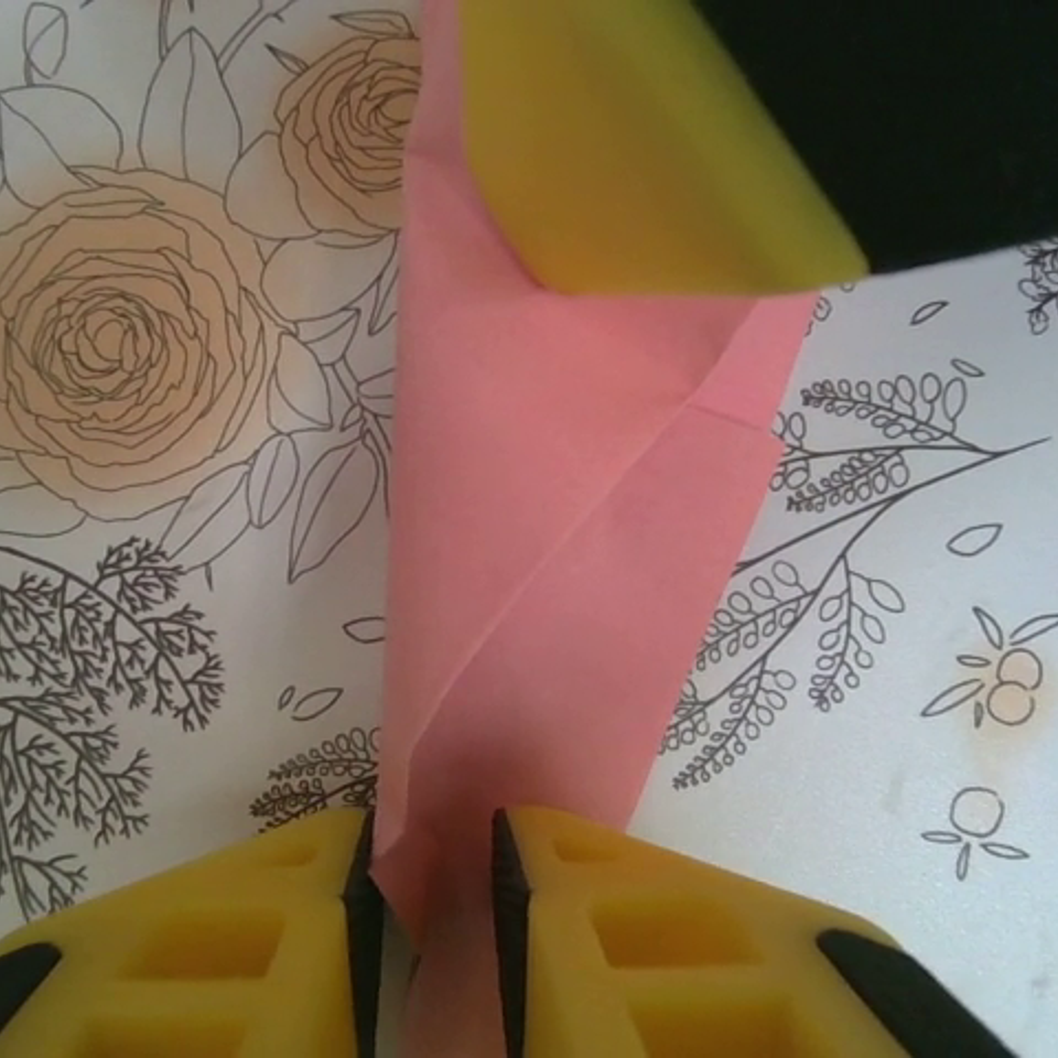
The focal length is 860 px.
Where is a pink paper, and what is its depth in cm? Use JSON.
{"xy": [587, 450], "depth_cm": 8.8}
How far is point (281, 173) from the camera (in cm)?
10.5
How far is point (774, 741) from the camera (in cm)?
9.7
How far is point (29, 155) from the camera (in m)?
0.11
